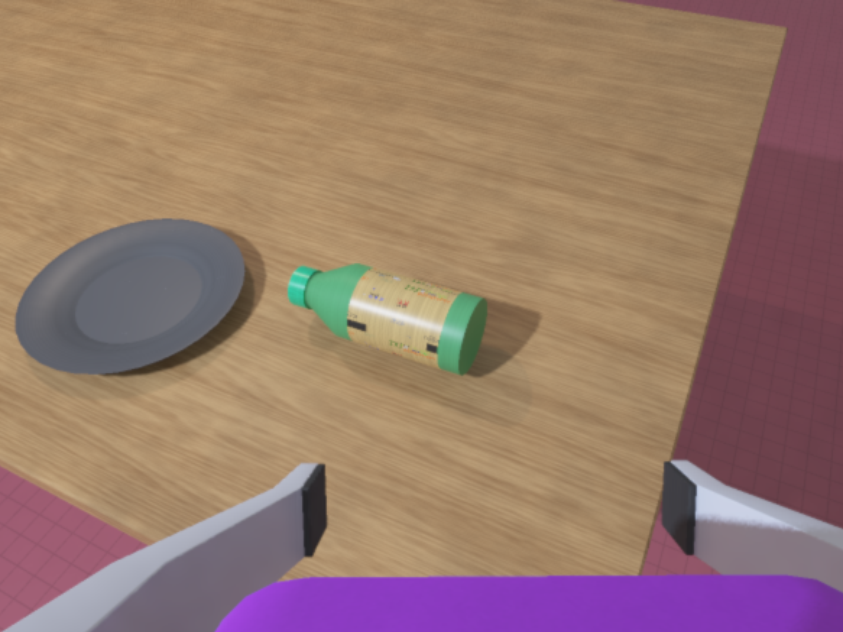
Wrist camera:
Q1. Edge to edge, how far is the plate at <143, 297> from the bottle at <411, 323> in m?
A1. 0.05

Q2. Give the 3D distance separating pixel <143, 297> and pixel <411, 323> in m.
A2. 0.23

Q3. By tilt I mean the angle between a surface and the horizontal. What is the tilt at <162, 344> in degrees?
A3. 16

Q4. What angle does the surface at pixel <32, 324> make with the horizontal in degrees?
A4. 13

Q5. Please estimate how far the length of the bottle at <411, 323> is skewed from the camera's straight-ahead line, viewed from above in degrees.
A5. 62

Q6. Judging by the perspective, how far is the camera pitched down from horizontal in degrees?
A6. 47

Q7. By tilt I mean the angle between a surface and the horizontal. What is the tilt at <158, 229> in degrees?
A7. 13

